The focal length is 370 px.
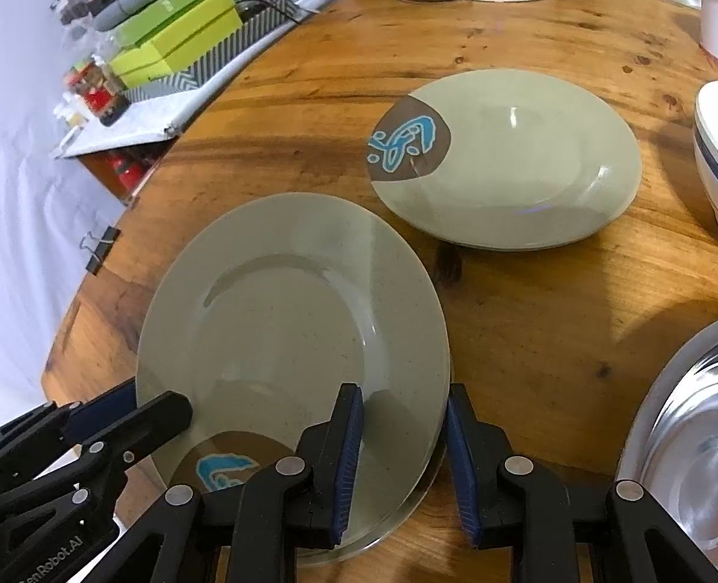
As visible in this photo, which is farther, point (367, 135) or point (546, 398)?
point (367, 135)

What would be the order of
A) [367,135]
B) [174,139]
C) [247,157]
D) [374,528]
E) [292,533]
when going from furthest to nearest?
[174,139], [247,157], [367,135], [374,528], [292,533]

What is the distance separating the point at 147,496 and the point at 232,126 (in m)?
0.308

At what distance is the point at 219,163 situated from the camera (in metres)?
0.285

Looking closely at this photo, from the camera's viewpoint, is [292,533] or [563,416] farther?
[563,416]

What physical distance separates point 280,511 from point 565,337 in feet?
0.415

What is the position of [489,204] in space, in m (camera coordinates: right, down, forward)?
(0.062, -0.042, 0.166)

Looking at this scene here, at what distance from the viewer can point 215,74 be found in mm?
429

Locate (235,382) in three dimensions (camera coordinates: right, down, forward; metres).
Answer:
(-0.055, 0.040, 0.154)

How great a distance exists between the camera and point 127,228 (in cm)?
29.9

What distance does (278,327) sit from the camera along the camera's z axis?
0.507 ft

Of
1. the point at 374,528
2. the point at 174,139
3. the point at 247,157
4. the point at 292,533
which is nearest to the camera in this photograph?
the point at 292,533

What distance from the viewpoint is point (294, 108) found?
287 mm

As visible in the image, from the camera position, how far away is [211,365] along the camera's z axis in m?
0.160

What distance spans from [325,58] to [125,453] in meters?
0.372

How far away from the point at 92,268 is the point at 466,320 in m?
0.340

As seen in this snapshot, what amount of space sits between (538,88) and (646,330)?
159mm

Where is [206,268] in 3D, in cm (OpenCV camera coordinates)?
(-7.4, -1.1, 16.8)

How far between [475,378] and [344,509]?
8.5cm

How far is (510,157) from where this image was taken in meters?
0.178

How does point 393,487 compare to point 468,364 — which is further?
point 468,364

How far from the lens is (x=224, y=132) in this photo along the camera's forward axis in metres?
0.312

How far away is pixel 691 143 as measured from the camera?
0.494 ft
